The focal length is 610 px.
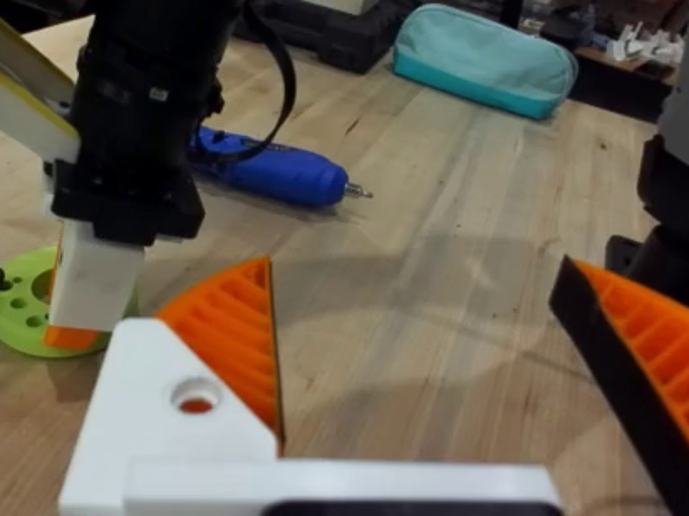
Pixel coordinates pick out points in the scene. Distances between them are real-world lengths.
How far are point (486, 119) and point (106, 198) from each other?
0.634 metres

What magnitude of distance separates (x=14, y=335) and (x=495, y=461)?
281 mm

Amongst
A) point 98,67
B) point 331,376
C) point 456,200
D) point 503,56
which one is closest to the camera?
point 98,67

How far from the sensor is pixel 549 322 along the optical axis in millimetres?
477

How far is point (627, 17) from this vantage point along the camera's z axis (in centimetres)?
158.4

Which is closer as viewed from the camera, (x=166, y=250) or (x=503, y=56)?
(x=166, y=250)

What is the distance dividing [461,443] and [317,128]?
15.95 inches

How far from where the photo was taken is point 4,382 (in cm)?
31.6

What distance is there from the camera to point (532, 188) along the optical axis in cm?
65.9

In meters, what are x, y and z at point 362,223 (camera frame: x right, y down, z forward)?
(0.015, -0.030, 0.531)

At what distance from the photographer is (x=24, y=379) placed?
0.321 m

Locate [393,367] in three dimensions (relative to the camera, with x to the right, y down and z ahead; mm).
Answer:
(30, 70, 398)

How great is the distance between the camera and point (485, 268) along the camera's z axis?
1.690 ft

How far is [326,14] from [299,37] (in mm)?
48

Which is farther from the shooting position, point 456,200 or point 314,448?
point 456,200

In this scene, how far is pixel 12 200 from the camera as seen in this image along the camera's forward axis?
0.445 m

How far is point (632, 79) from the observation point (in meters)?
1.173
